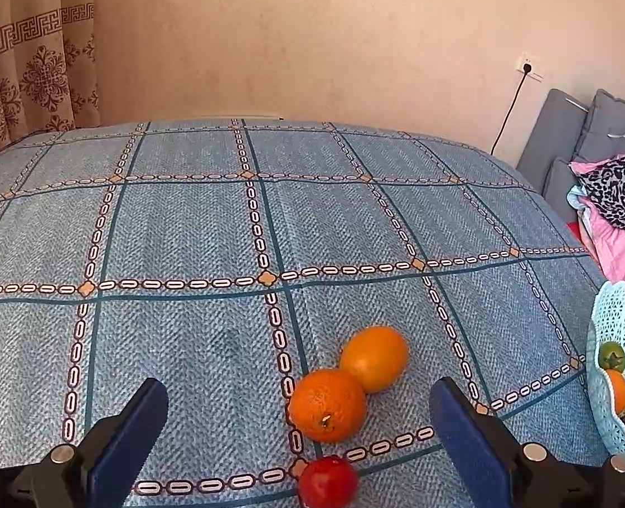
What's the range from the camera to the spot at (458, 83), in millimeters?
About 1071 millimeters.
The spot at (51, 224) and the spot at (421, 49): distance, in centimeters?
About 115.2 centimeters.
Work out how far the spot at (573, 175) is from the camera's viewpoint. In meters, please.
About 1.119 meters.
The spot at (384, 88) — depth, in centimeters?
About 104.9 centimeters.
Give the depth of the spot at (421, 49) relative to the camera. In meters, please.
About 0.963 meters.
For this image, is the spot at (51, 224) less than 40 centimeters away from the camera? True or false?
True.
